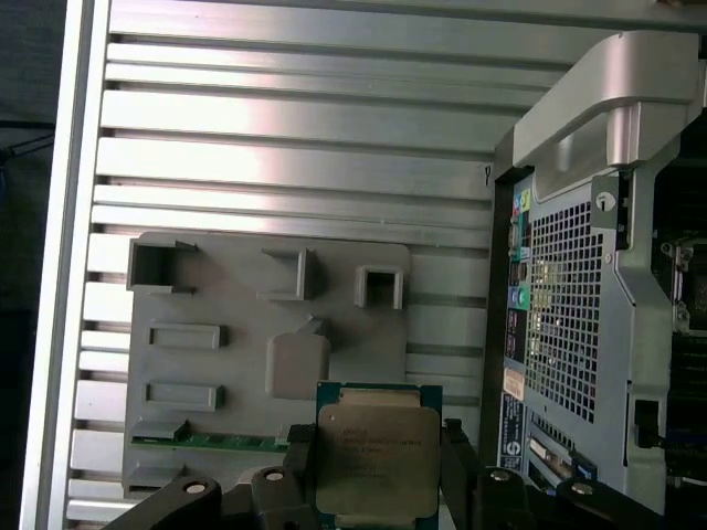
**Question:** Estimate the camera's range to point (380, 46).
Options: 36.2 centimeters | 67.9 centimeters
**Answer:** 36.2 centimeters

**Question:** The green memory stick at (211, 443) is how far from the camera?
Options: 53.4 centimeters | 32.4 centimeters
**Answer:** 32.4 centimeters

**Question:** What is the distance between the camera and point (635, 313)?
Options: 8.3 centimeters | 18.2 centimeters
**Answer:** 18.2 centimeters

